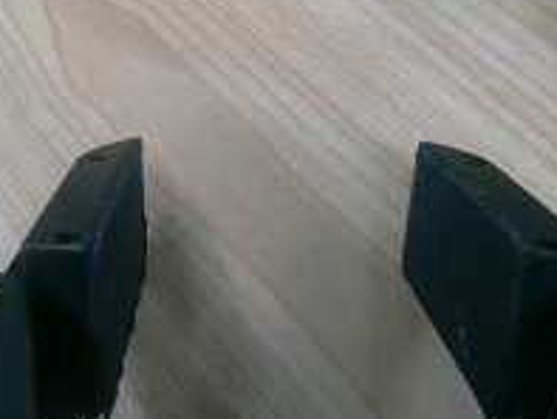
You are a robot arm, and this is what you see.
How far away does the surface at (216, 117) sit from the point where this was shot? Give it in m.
0.123 metres

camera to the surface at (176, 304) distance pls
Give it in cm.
10.5 centimetres

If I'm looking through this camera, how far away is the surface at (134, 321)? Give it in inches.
3.9 inches

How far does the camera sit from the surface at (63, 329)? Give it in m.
0.068 metres

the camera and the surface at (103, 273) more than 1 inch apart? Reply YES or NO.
YES

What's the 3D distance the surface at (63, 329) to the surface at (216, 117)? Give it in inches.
2.5 inches

